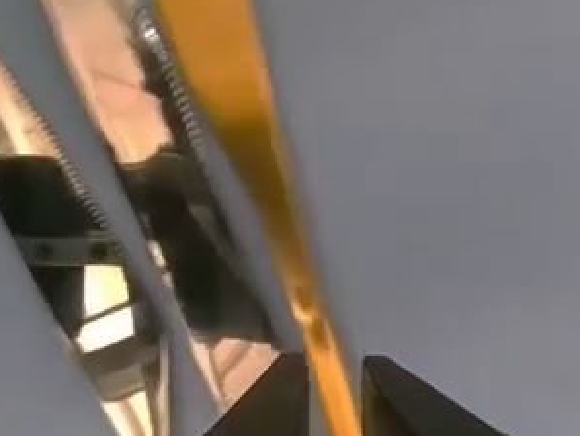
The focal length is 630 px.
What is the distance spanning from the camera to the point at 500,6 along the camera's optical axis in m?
0.108

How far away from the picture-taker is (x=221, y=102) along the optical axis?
111 mm

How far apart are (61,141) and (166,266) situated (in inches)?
1.15

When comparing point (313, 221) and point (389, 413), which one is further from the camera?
point (313, 221)

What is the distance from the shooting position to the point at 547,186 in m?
0.117

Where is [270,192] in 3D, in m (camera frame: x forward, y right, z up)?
(0.116, -0.004, 0.004)

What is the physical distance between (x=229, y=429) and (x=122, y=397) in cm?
6.1

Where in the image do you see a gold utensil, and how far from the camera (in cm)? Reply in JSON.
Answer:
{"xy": [213, 71], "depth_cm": 11.0}

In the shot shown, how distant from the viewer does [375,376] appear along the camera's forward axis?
9.4 centimetres

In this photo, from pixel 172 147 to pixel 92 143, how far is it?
14mm

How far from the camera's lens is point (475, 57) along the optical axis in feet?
0.362

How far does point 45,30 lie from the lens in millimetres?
107

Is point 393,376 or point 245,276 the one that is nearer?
point 393,376

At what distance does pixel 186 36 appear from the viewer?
0.108 meters

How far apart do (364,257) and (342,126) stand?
0.082ft

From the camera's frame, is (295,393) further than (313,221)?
No

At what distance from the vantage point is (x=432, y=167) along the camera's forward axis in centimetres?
11.5

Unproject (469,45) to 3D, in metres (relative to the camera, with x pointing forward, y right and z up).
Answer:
(0.110, 0.030, 0.029)
